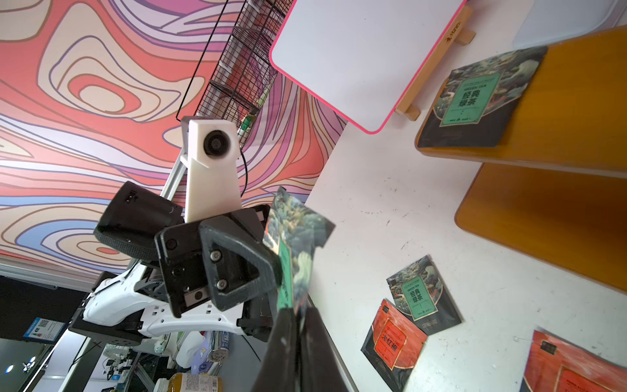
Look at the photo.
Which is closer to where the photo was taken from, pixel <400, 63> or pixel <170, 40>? Going with pixel <400, 63>.
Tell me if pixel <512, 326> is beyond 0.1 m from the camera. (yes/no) yes
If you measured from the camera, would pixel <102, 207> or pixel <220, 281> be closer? pixel <220, 281>
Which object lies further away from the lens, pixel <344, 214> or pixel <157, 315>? Pixel <344, 214> is the farther one.
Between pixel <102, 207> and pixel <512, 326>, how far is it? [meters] That's roughly 0.828 m.
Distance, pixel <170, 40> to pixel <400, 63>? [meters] About 0.532 m apart.
